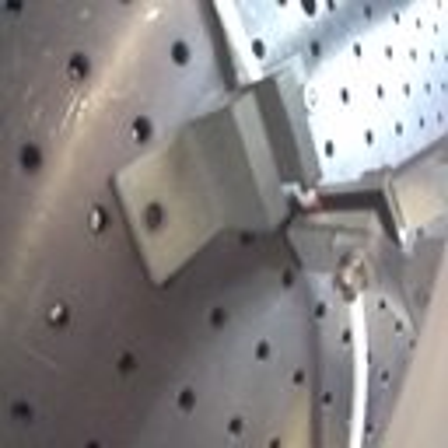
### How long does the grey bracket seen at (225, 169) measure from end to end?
About 0.058 m, I think.

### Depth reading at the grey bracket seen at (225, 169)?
0.107 m, roughly.

